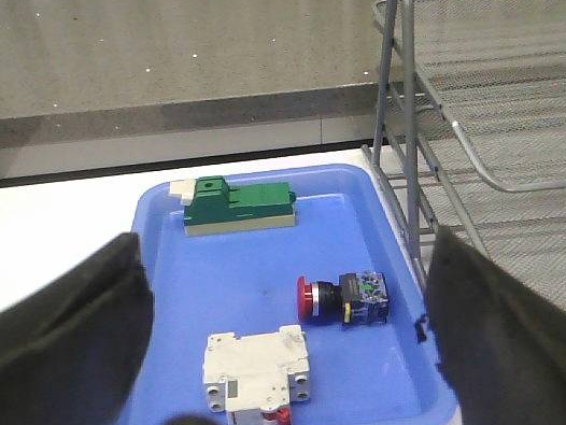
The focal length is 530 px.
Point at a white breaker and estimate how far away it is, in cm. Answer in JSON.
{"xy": [262, 374], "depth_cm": 37.8}
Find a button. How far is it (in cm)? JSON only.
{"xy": [343, 298], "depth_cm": 44.2}
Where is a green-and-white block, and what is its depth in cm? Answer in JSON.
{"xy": [240, 206], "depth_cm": 55.2}
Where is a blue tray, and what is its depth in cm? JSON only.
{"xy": [262, 273], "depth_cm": 51.1}
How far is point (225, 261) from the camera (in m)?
0.528
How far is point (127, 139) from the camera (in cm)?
66.0
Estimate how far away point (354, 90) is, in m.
0.656
